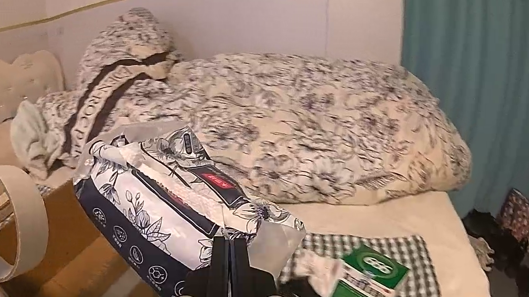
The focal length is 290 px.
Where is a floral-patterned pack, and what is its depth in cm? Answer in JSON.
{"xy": [148, 184], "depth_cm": 14.2}
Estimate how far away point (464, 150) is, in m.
0.614
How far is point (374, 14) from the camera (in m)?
0.976
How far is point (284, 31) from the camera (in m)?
1.153
